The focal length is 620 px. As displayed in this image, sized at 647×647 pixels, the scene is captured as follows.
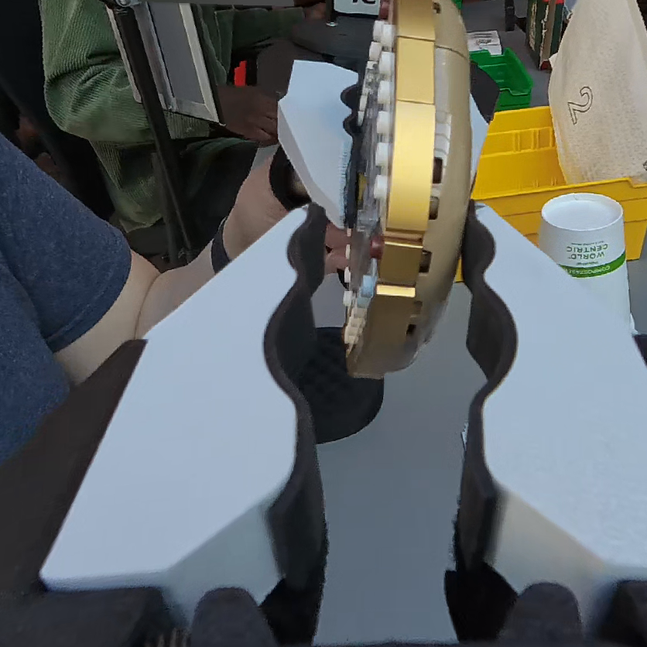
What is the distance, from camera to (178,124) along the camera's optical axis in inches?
45.23

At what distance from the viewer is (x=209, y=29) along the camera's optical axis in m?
1.02

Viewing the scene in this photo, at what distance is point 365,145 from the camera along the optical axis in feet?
0.52

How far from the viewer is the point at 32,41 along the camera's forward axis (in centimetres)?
131.7

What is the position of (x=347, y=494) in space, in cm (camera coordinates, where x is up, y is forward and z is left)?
(-11.8, 46.0, -2.2)

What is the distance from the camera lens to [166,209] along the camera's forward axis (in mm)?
1250

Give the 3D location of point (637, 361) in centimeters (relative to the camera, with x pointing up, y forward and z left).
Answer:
(-0.5, 8.5, -4.5)

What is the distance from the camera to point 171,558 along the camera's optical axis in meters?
0.07

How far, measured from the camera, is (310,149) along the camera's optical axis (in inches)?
7.16

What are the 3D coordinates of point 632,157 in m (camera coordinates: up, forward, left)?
(0.155, 0.534, -0.290)

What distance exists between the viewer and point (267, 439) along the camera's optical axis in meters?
0.08

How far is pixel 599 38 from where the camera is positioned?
1.853ft
